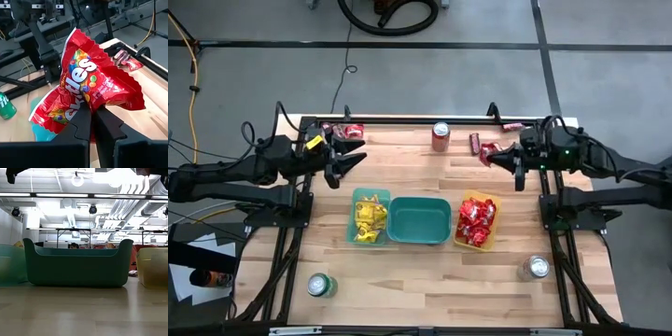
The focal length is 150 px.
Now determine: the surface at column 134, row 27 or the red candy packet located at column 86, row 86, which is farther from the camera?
The surface at column 134, row 27.
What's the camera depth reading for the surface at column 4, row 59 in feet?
Approximately 3.5 ft.
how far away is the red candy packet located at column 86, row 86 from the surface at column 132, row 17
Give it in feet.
Approximately 12.2 ft.
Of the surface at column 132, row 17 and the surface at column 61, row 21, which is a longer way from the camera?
The surface at column 132, row 17.
